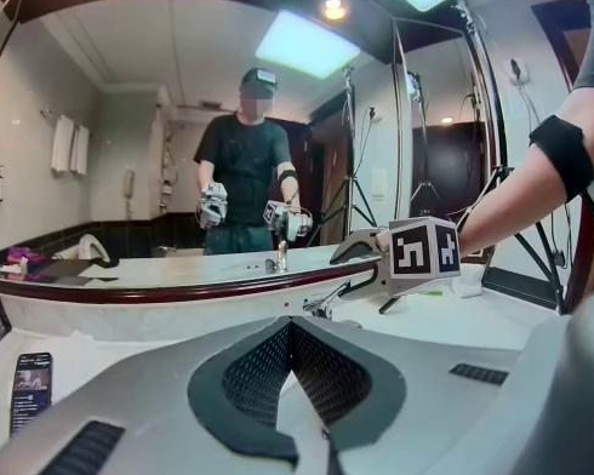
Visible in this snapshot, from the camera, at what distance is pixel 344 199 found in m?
0.848

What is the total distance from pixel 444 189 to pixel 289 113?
1913 mm

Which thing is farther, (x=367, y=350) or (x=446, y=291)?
(x=446, y=291)

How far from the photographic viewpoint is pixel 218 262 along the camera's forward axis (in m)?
0.813

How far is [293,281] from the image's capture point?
42.2cm

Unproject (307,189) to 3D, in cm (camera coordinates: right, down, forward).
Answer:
(13.0, -59.6, 222.1)

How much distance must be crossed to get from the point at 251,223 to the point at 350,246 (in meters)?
0.813

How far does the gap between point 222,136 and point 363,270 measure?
941 mm

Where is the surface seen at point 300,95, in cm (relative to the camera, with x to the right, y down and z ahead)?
(4.7, -151.9, 163.3)

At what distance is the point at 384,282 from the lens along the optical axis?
253 millimetres

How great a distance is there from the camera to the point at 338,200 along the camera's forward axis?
967 mm

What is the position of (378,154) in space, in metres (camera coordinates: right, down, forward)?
(0.503, -0.499, 1.002)

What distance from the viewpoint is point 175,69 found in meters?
1.005

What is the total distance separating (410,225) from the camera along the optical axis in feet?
0.632

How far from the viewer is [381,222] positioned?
1.040m

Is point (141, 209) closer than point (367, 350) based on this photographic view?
No

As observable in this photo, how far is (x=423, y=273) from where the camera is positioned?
0.173 meters

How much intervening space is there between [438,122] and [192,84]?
201.5cm

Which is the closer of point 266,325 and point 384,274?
point 266,325

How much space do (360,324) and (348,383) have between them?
431 mm

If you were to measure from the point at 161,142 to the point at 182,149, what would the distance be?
293 mm

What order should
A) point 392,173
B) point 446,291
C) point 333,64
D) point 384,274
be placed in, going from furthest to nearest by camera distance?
point 392,173 → point 333,64 → point 446,291 → point 384,274

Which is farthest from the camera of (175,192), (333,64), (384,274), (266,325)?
(175,192)
